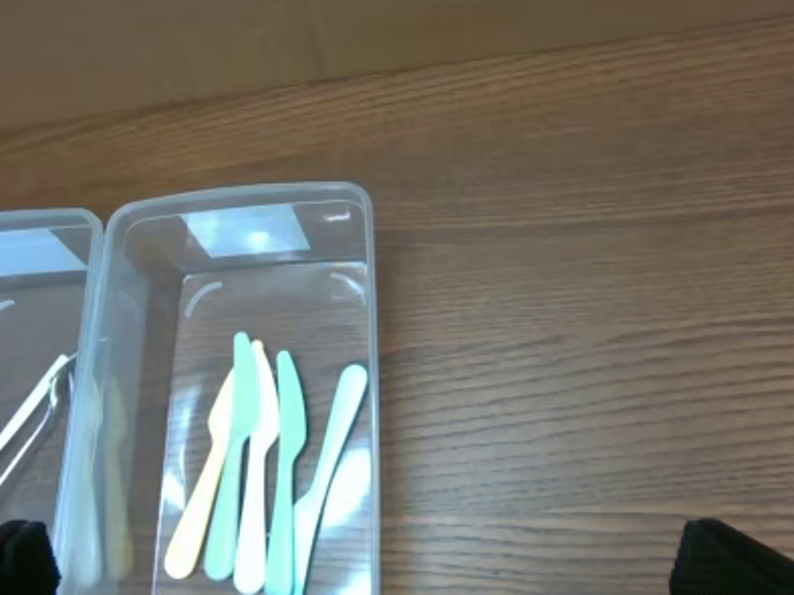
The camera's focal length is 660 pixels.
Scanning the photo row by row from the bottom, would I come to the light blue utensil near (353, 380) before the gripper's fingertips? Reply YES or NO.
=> NO
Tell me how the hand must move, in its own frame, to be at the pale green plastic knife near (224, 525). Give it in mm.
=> 93mm to the left, 255mm down and 278mm forward
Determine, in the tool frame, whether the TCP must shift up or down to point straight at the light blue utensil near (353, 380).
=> down
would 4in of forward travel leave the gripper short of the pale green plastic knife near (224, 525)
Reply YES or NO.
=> YES
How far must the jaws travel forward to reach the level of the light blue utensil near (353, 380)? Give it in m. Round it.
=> 0.34m
